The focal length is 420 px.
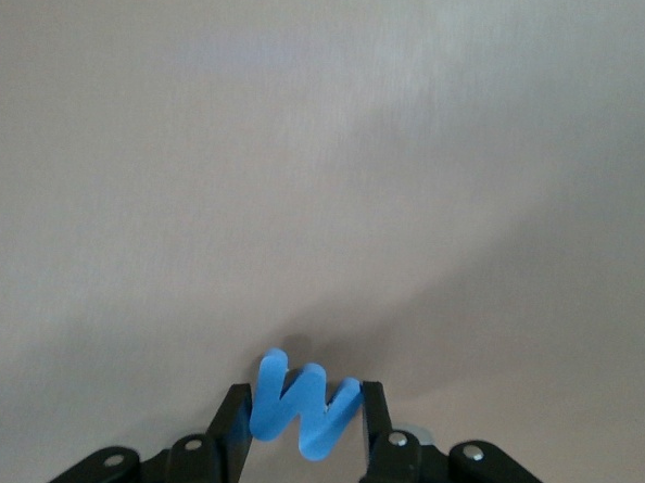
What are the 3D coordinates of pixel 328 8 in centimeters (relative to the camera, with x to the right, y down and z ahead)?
(0.2, -9.0, 16.3)

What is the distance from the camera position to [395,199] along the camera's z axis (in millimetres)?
168

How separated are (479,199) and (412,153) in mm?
33

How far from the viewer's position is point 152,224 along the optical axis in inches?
6.49

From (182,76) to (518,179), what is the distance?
13.9cm

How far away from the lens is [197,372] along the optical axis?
16.9 cm

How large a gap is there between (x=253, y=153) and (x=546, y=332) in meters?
0.142

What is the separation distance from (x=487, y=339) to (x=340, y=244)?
7.3 centimetres

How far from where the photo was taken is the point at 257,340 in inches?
6.65

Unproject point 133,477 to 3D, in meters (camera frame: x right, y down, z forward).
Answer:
(-0.048, 0.060, 0.106)

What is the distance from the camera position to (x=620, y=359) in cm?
17.5

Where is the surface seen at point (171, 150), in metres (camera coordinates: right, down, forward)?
(-0.058, -0.035, 0.164)

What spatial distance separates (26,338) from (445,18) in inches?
8.13

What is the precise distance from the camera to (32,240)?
0.163 metres

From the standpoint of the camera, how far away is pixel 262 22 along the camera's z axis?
163 mm

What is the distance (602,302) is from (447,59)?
120mm

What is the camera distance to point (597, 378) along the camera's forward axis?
17.5cm

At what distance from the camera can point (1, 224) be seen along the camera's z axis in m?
0.162
